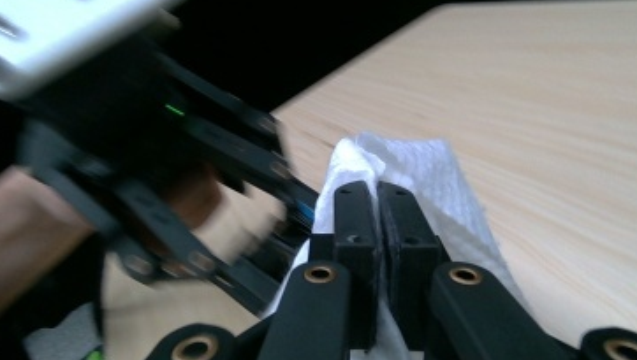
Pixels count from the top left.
- What's the distance from my viewpoint to point x=62, y=338? Use cm.
- About 132.2 cm
- How far does the camera sit from point x=463, y=104? Use cm.
- About 36.3 cm
- I'd like to know which is nearer the camera: point x=270, y=197 or point x=16, y=18.
- Point x=16, y=18
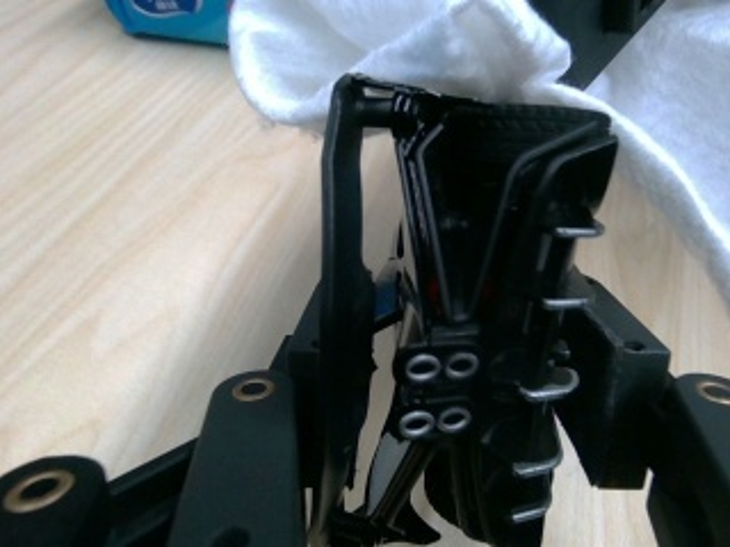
- What's the distance from my viewpoint to point x=566, y=488? Use cm.
- About 14.8 cm
- How far does the camera sit from point x=667, y=493? Use cm.
- About 6.5 cm
- I'd like to know which is nearer the camera: point x=464, y=55 or point x=35, y=42.
- Point x=464, y=55
